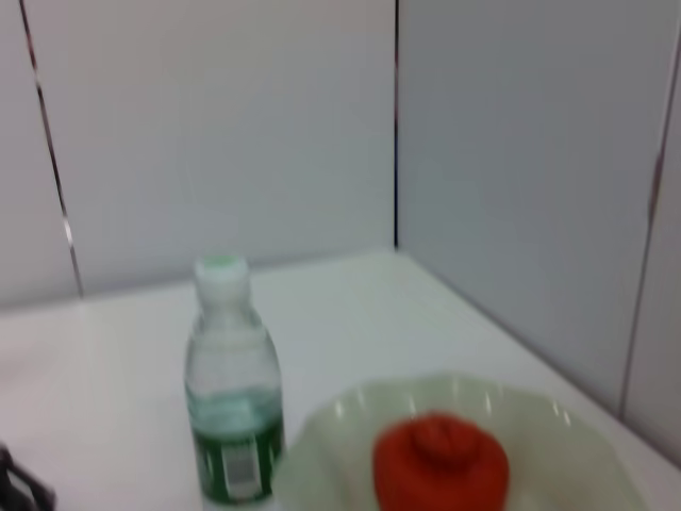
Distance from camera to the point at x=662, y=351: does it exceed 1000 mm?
No.

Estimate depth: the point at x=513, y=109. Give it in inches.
23.5

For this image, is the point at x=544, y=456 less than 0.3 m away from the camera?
No.

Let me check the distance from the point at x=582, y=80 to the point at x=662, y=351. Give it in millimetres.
217

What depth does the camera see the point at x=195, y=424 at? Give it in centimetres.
40.0

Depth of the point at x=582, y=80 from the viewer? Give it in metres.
0.512

